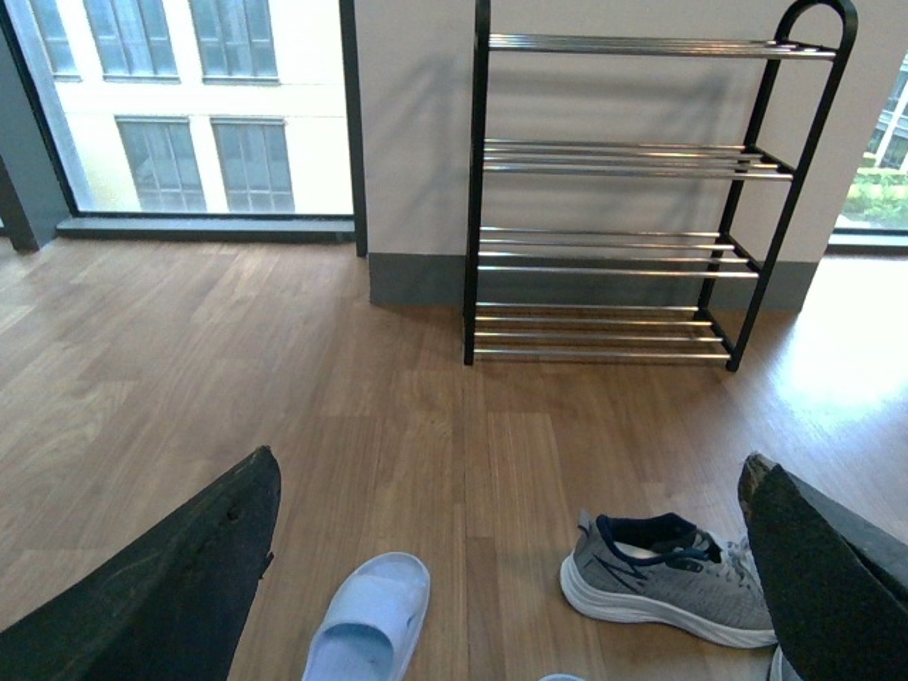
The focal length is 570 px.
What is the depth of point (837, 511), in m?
0.081
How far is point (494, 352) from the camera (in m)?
1.005
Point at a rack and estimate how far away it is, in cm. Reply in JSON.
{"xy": [512, 329], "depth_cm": 109.3}
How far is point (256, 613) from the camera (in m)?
0.608
